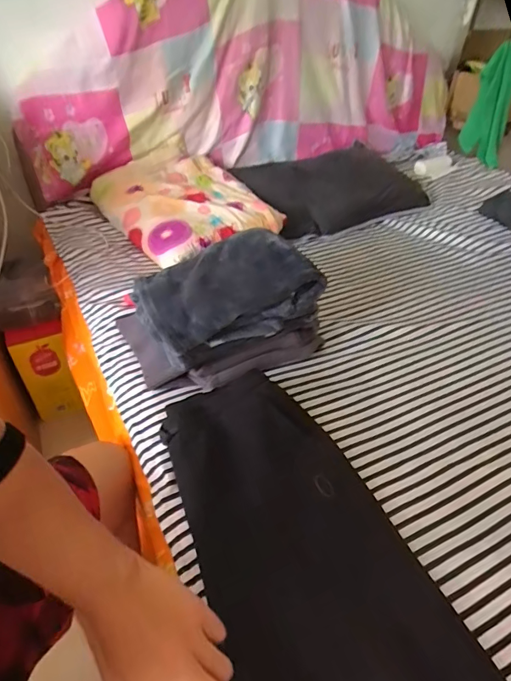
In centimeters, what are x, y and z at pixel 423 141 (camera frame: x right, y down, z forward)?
(67.0, -79.1, 169.3)

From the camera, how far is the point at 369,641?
1.461ft

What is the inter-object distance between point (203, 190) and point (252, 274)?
553 millimetres

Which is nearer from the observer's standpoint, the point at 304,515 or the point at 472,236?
the point at 304,515

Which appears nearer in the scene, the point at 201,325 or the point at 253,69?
the point at 201,325

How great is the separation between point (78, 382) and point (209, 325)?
48.4 centimetres

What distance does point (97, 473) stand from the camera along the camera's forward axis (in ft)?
2.14

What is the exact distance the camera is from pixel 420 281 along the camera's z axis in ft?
3.53

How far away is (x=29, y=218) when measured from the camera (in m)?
1.12

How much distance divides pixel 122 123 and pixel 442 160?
1.15m

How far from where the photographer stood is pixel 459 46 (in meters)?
1.56

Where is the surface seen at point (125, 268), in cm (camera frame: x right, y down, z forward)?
(-31.6, -17.5, 102.5)

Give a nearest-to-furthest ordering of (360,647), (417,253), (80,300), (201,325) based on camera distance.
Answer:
1. (360,647)
2. (201,325)
3. (80,300)
4. (417,253)

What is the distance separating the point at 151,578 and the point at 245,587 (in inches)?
6.37

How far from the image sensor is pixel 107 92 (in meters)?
1.16

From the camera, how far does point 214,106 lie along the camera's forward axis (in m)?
1.29

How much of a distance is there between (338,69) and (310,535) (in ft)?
4.66

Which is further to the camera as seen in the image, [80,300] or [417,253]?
[417,253]

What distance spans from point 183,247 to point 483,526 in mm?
798

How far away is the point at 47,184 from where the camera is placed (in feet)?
3.89

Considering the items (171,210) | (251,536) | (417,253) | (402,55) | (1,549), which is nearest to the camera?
(1,549)

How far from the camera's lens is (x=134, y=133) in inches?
47.98

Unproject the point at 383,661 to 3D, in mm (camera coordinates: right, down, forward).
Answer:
(134, 336, 434)
